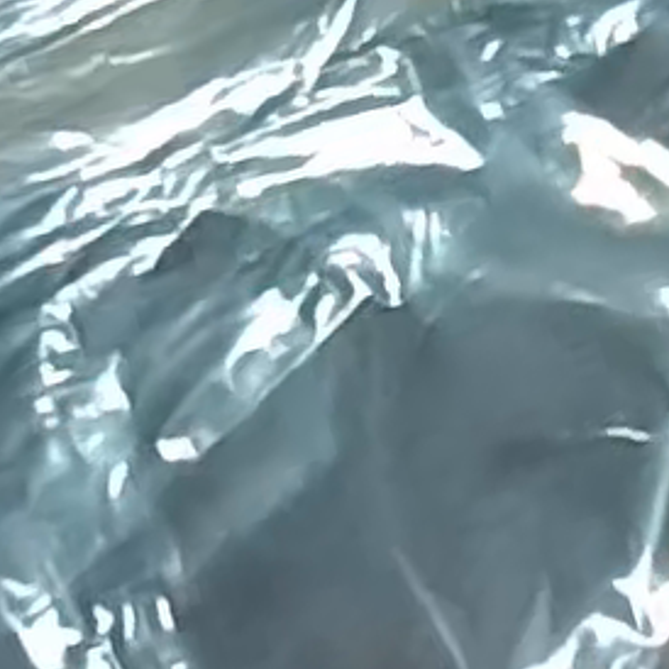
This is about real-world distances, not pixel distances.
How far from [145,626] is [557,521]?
0.08 metres

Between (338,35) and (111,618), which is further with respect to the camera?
(338,35)

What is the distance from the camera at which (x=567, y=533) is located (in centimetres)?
29.7

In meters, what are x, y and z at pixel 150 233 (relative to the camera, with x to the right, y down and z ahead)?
(-0.039, -0.022, 0.336)

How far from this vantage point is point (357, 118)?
0.34 meters

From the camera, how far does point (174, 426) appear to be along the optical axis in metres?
0.32

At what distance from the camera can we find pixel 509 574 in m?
0.29

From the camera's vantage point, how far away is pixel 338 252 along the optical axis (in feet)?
1.08

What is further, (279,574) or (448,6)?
(448,6)

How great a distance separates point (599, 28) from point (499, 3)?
0.02m

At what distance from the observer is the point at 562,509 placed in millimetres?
298

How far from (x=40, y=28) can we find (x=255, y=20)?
47mm

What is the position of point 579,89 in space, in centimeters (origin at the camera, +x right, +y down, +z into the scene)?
(5.4, -5.4, 33.7)

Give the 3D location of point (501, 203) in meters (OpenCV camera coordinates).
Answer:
(0.036, -0.028, 0.328)

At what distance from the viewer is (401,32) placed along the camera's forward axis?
34.6 cm

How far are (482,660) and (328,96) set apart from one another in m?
0.13

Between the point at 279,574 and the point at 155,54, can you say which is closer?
the point at 279,574

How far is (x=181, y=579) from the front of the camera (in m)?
0.31

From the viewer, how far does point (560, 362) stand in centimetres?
31.0

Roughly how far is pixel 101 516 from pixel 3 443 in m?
0.03

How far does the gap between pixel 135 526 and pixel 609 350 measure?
99mm
